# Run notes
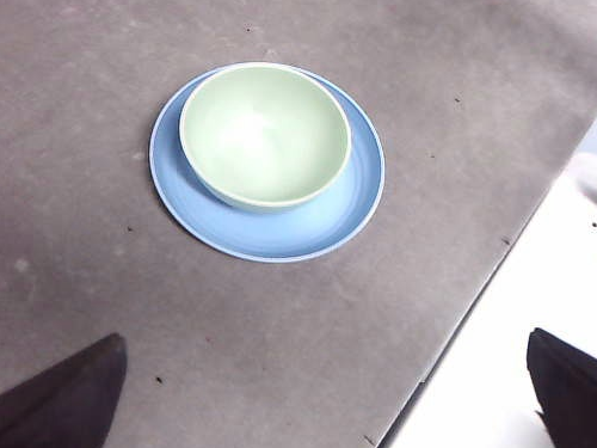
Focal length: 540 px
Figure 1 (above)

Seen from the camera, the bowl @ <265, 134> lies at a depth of 49.1 centimeters.
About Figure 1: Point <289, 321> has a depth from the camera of 43.1 centimeters.
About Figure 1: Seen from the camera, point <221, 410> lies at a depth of 39.6 centimeters.
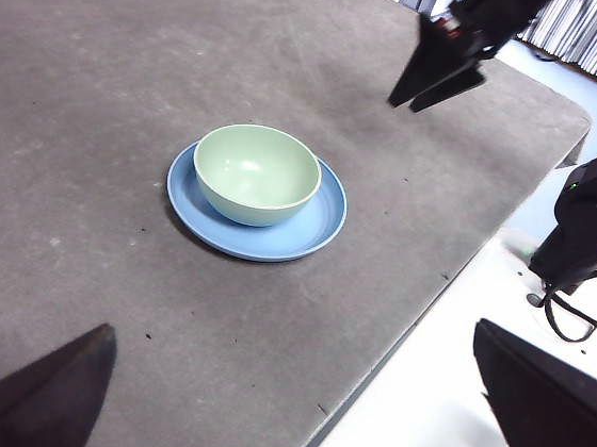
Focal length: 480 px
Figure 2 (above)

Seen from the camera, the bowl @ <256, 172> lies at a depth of 56.9 centimeters.
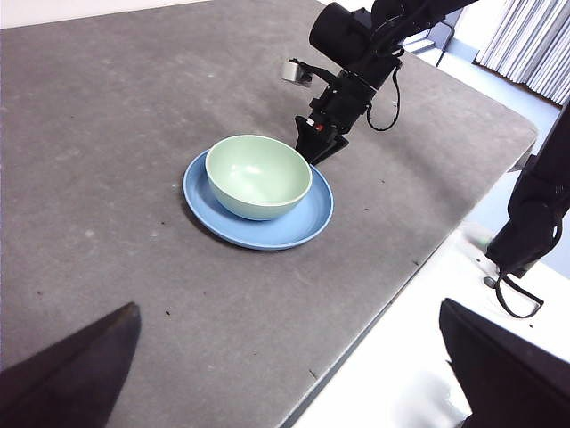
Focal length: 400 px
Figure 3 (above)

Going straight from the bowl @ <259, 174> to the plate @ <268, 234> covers 10.2 centimeters.
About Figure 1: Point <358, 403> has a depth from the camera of 41.2 centimeters.
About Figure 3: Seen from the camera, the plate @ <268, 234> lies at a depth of 50.9 centimeters.
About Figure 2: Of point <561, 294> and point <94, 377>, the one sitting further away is point <561, 294>.
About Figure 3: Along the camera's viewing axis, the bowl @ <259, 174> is 56.9 centimeters out.
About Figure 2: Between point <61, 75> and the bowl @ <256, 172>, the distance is 30.0 centimeters.
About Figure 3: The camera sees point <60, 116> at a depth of 58.5 centimeters.
